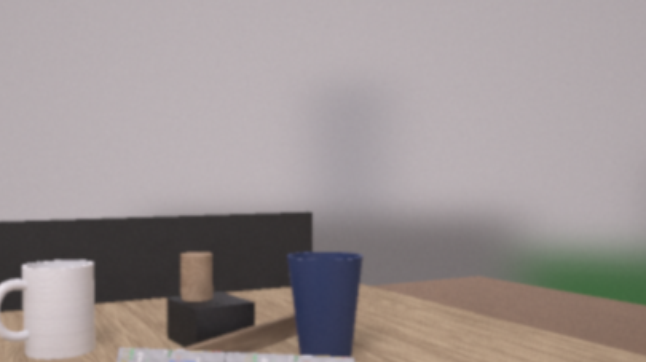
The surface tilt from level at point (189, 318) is 90°.
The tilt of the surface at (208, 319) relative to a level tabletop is 90°.
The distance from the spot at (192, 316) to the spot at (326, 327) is 140 mm.
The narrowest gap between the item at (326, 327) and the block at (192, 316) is 50 mm.
